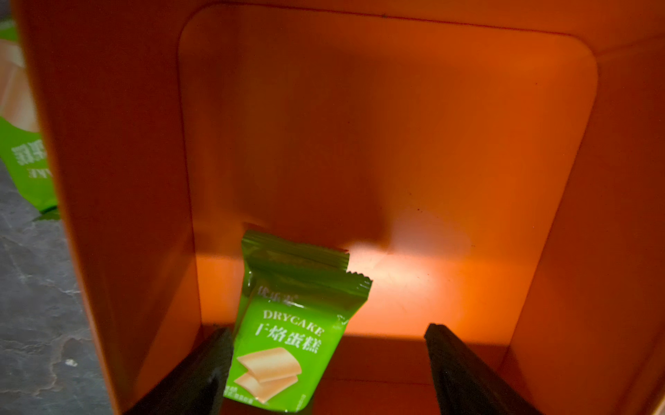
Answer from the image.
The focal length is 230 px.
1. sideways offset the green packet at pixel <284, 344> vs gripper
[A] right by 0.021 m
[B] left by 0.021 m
B
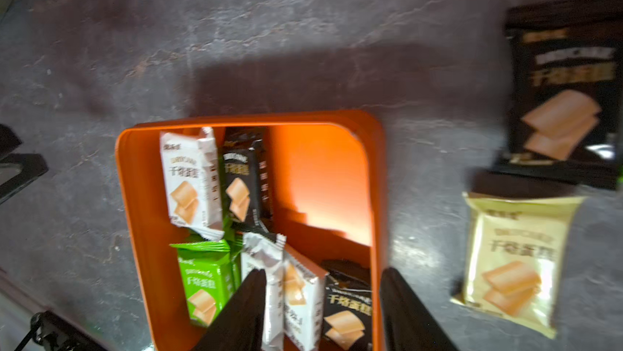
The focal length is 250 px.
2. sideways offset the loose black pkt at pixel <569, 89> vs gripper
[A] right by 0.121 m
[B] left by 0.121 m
A
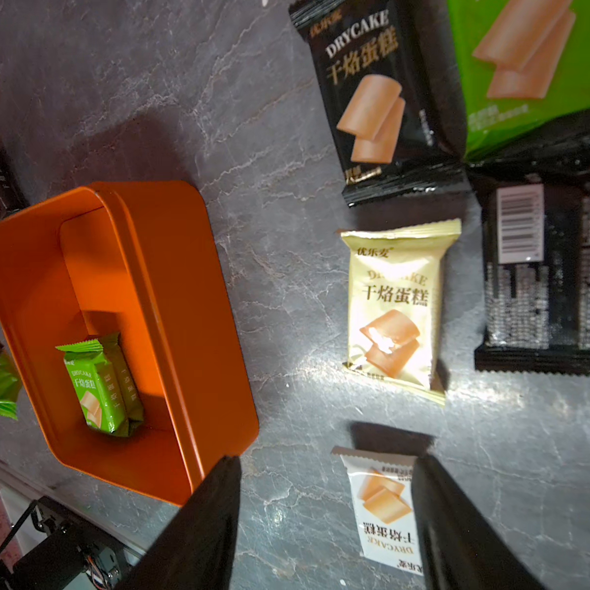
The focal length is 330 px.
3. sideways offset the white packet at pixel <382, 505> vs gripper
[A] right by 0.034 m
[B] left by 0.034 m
A
